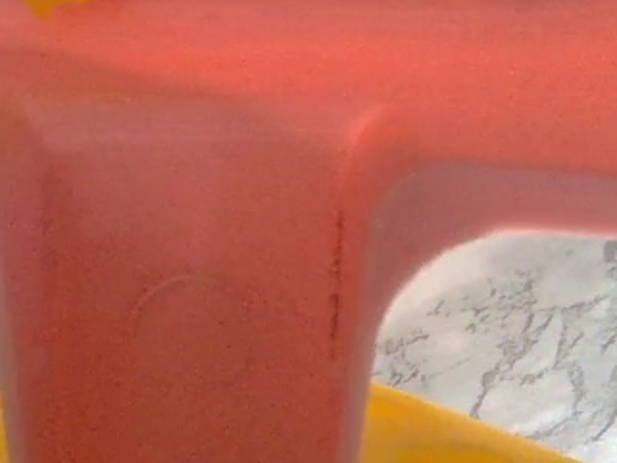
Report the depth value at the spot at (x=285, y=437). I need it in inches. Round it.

3 in.

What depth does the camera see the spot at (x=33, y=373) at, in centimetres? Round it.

6 cm.

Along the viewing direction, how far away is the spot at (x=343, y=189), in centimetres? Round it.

6 cm.

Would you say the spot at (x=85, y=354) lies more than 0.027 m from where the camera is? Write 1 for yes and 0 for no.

1

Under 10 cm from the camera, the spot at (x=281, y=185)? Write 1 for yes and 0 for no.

1

